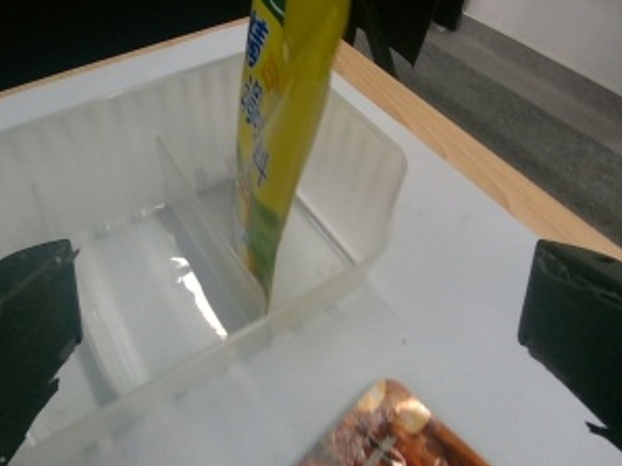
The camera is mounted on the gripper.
Compute the depth of the pouch @ (283, 113) in camera coordinates. (in cm) Tell me briefly.
Along the camera's viewing axis, the pouch @ (283, 113) is 15.3cm out.
Compute the depth of the point at (475, 396) in camera coordinates. (in cm) Tell me briefly.
Along the camera's viewing axis, the point at (475, 396) is 25.4cm out.
Compute the depth of the point at (252, 159) in camera coordinates. (in cm) Tell me briefly.
Along the camera's viewing axis, the point at (252, 159) is 19.5cm out.
Compute the depth of the point at (392, 7) in camera coordinates. (in cm) Tell me briefly.
Along the camera's viewing axis, the point at (392, 7) is 129.5cm out.
